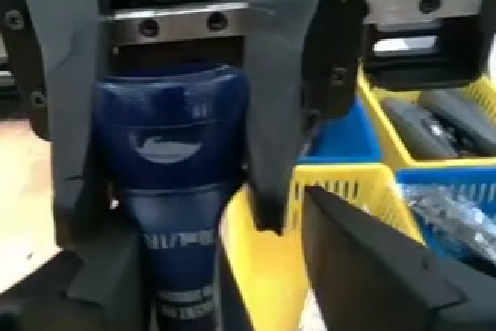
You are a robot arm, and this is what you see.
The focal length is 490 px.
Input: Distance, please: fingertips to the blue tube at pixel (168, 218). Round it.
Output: 3 cm
